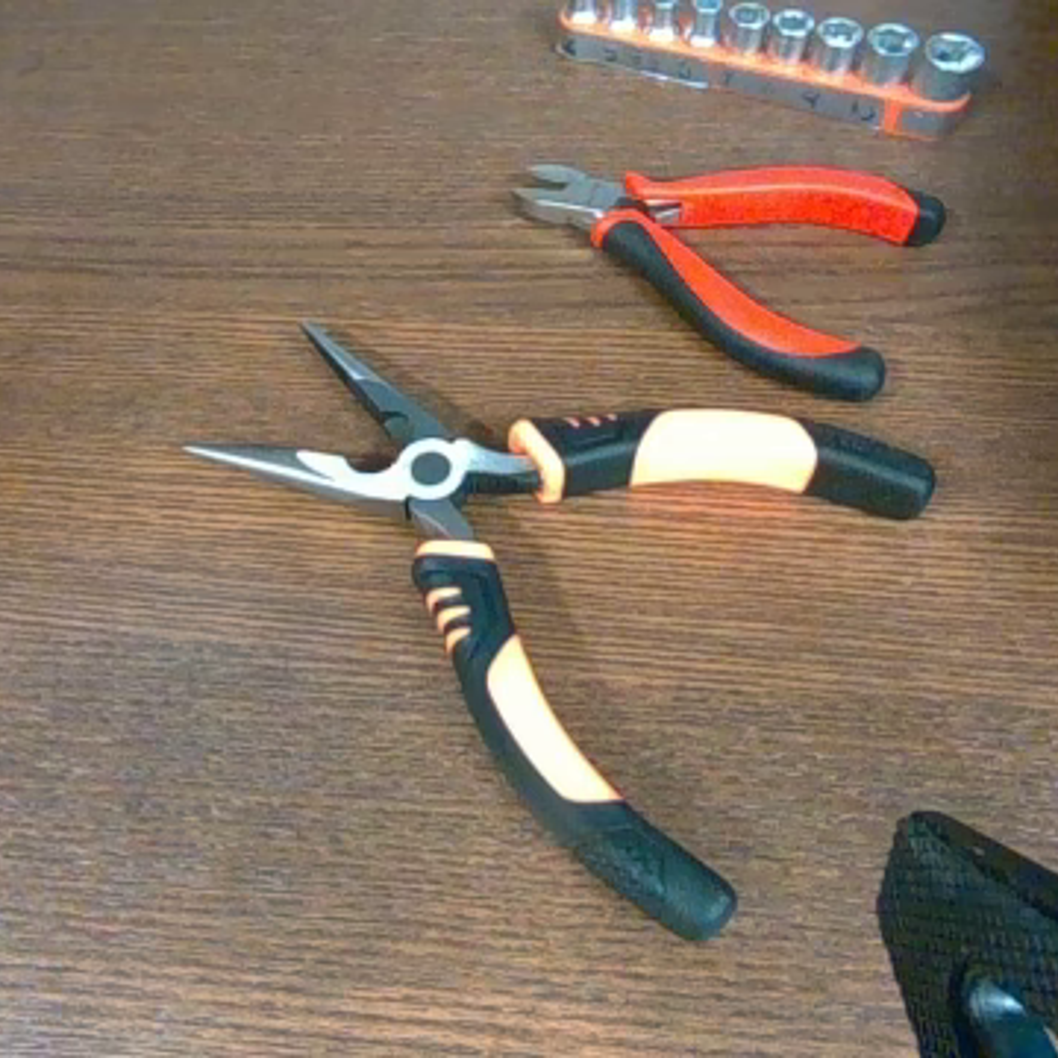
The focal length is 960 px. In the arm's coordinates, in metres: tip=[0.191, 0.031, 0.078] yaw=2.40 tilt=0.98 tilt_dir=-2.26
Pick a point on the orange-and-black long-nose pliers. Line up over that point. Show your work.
Orange-and-black long-nose pliers: pixel (571, 456)
Going straight down, the gripper lands at: (472, 967)
Gap right in the picture ≈ 0.023 m
Gap up in the picture ≈ 0.101 m
Picture right, in the arm's axes = (cos(yaw), sin(yaw)) = (cos(2.40), sin(2.40)) = (-0.737, 0.675)
Picture up, in the arm's axes = (-sin(yaw), cos(yaw)) = (-0.675, -0.737)
Move = gap right × picture right + gap up × picture up = 0.023 × (-0.737, 0.675) + 0.101 × (-0.675, -0.737) = (-0.085, -0.059) m
New position = tip + move = (0.191, 0.031) + (-0.085, -0.059) = (0.106, -0.028) m
Length of the move = √((-0.085)² + (-0.059)²) = 0.103 m
Lined up before the move (within 0.02 m)? 0.103 ≥ 0.02, so no
